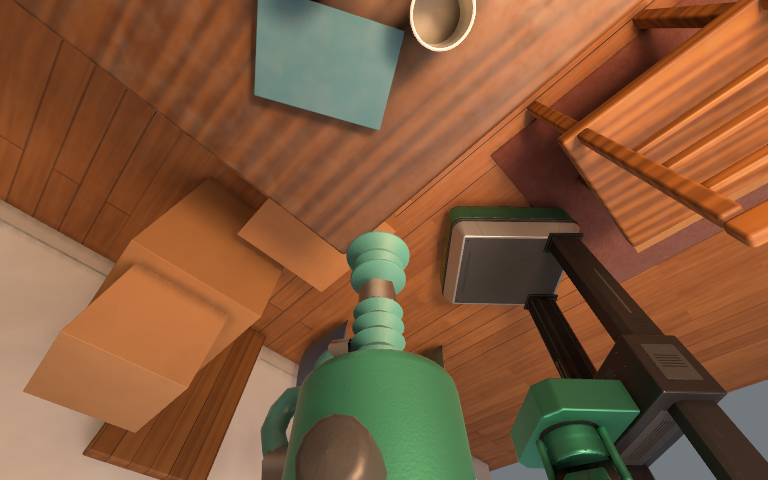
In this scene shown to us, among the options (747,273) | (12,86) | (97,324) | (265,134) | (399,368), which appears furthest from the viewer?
(747,273)

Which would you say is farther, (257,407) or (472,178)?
(257,407)

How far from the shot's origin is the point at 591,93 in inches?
48.84

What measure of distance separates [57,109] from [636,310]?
2336 mm

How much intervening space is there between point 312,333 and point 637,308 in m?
1.74

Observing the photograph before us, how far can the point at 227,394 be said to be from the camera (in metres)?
1.73

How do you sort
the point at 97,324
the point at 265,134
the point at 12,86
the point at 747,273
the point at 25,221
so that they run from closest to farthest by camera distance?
the point at 265,134
the point at 97,324
the point at 12,86
the point at 25,221
the point at 747,273

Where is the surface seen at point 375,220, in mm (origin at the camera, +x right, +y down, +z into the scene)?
(-20, -45, 728)

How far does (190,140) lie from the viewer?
1402mm

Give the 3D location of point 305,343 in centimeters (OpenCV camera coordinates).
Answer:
(-53.8, 70.9, 215.9)

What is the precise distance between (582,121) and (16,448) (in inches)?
89.74

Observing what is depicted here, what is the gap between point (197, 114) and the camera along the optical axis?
60.8cm

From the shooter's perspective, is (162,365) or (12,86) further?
(12,86)

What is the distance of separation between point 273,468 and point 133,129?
177.8cm

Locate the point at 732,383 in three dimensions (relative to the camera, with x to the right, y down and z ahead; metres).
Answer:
(2.530, 1.042, 2.287)

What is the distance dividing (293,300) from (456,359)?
1.20m

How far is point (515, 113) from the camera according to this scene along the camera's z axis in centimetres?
130.5

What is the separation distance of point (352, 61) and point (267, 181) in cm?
30.6

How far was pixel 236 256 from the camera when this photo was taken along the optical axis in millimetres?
1314

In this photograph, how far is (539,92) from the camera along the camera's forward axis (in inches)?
49.59

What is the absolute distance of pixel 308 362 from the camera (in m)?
1.91

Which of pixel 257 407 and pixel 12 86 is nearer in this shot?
pixel 12 86

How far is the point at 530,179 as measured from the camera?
4.738 ft
